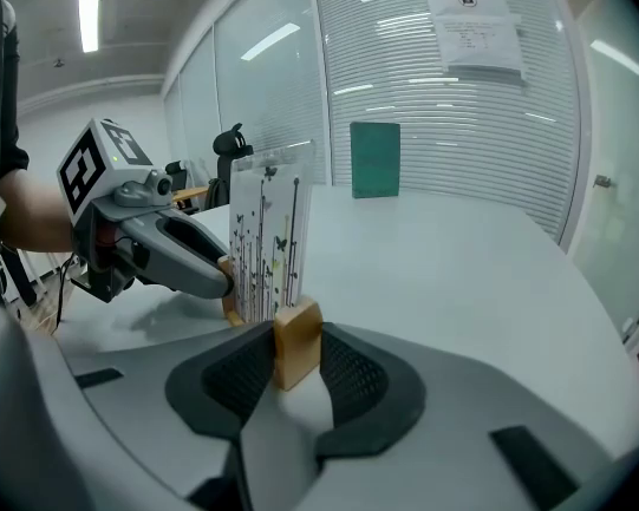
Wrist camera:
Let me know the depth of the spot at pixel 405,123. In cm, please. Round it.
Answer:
57 centimetres
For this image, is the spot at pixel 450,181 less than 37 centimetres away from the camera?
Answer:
Nope
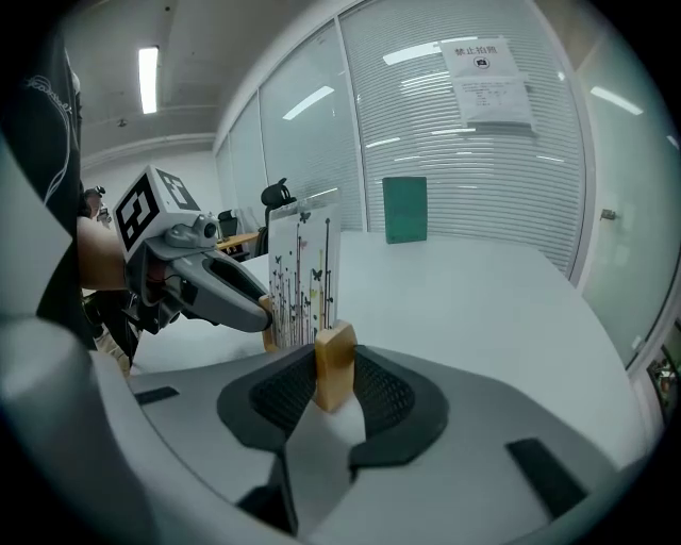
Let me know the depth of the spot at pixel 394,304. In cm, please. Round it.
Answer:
26 centimetres
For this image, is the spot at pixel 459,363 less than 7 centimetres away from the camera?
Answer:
Nope
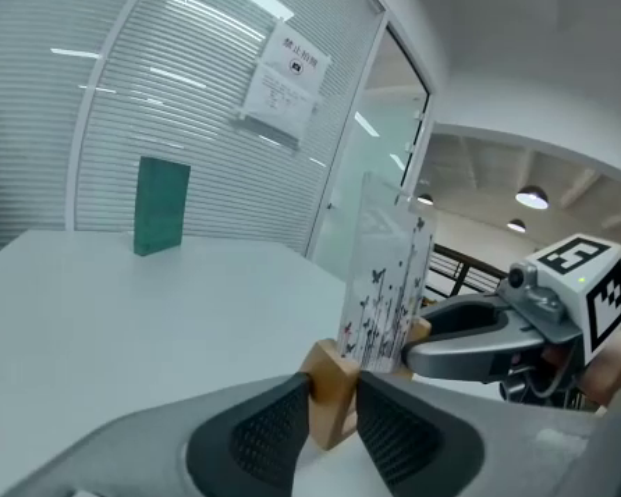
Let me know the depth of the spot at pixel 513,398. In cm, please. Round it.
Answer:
10 centimetres
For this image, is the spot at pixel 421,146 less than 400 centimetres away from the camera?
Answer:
Yep
